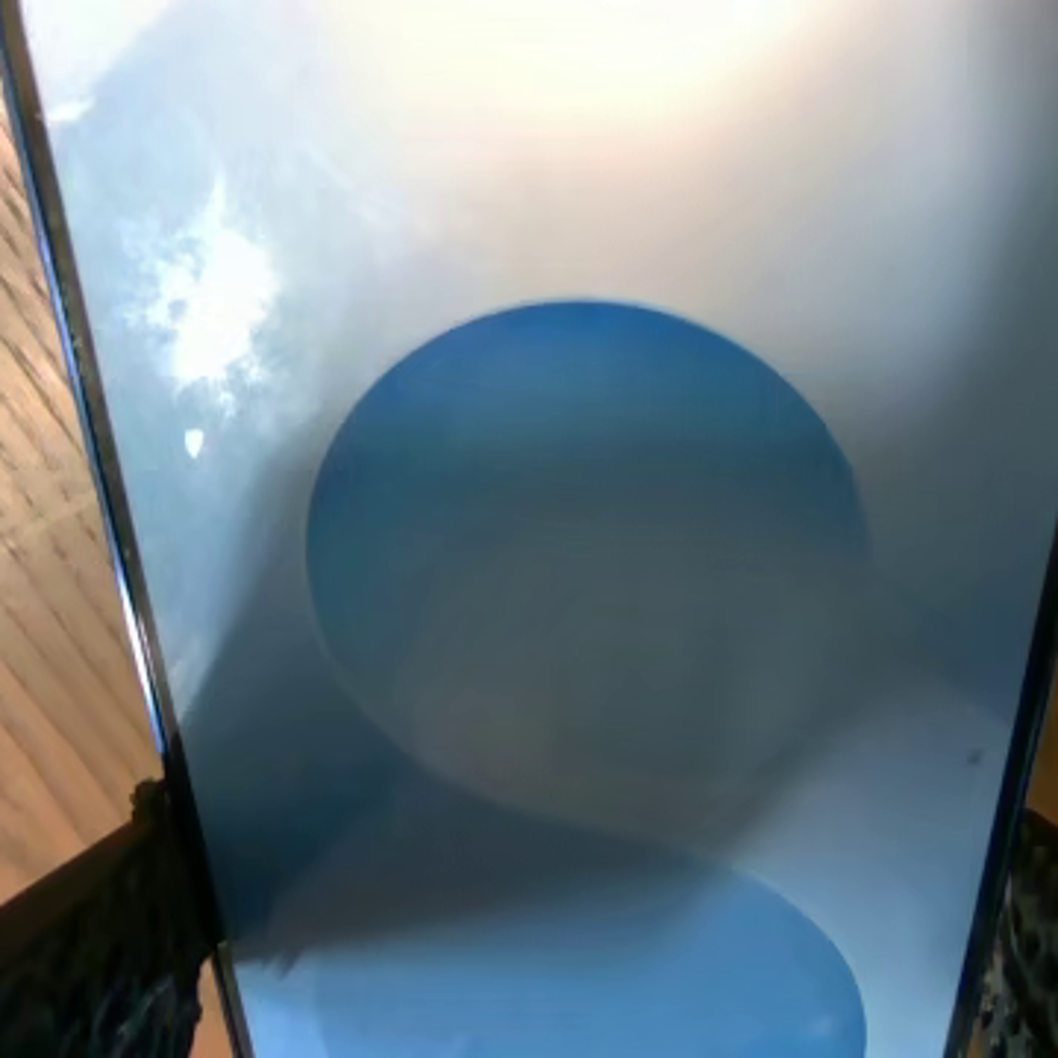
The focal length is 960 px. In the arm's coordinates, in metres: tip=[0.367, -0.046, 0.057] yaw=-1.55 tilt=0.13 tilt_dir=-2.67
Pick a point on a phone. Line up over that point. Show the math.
Phone: at (595, 304)
Spot straight below the gripper: (589, 868)
Error right in the image ≈ 0.000 m
Error up in the image ≈ 0.055 m
Image right, in the arm's axes = (cos(yaw), sin(yaw)) = (cos(-1.55), sin(-1.55)) = (0.021, -1.000)
Image up, in the arm's axes = (-sin(yaw), cos(yaw)) = (1.000, 0.021)
Move = error right × image right + error up × image up = 0.000 × (0.021, -1.000) + 0.055 × (1.000, 0.021) = (0.055, 0.001) m
Goal = tip + move = (0.367, -0.046) + (0.055, 0.001) = (0.422, -0.045) m
Distance to move = √(0.055² + 0.001²) = 0.055 m
Lined up before moving (within 0.02 m)? 0.055 ≥ 0.02, so no
